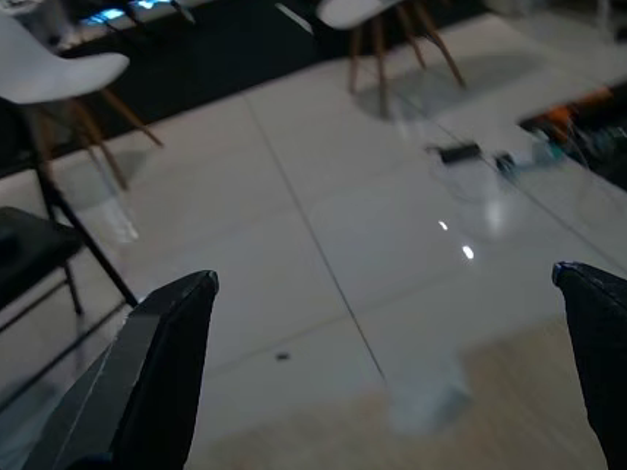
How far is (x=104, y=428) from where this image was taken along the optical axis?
7.1 centimetres

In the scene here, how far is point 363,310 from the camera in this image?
1327 mm

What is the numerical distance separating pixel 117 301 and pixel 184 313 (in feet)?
5.303

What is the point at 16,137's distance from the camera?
118.3 centimetres

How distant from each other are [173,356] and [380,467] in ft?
0.611

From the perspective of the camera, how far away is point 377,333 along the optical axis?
1258mm

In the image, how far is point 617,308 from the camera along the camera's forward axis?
0.095 m

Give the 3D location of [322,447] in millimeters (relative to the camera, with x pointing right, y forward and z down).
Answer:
(4, 264, 92)

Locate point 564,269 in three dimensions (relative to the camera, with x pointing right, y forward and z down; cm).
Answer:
(5.4, 12.5, 0.7)

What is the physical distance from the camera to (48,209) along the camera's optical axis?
4.290 ft

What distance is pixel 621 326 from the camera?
0.090 metres

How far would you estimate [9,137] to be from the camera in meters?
1.171

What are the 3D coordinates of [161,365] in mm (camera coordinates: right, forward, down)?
(-20, 81, 17)

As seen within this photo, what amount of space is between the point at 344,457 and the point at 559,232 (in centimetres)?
122.9

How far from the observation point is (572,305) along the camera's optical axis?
0.351 ft
